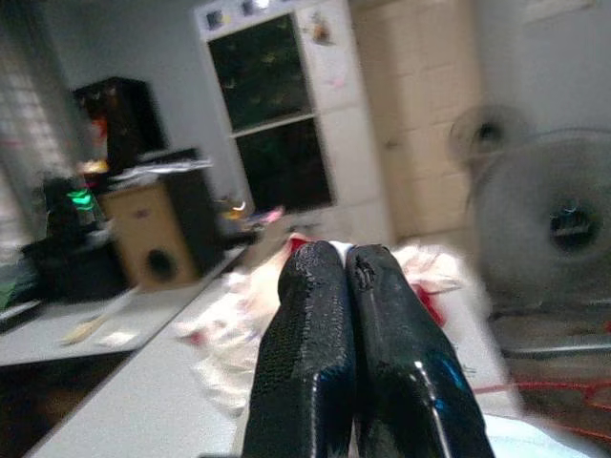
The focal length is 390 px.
Prompt: Which is the far one, the spot at (x=328, y=334) or the spot at (x=75, y=363)? Answer in a sentence.
Response: Of the pair the spot at (x=328, y=334) and the spot at (x=75, y=363), the one farther out is the spot at (x=75, y=363).

Prompt: Which is the far one, the spot at (x=100, y=360) or the spot at (x=192, y=396)? Answer in a sentence.
Response: Of the pair the spot at (x=100, y=360) and the spot at (x=192, y=396), the one farther out is the spot at (x=100, y=360).

Prompt: Which is the far one, the spot at (x=274, y=330) or the spot at (x=441, y=300)? Answer in a sentence.
Response: Of the pair the spot at (x=274, y=330) and the spot at (x=441, y=300), the one farther out is the spot at (x=441, y=300).

Prompt: Need depth of the spot at (x=373, y=322) from the camera. I need it in millimeters. Answer in a sentence.
Response: The camera is separated from the spot at (x=373, y=322) by 66 mm.

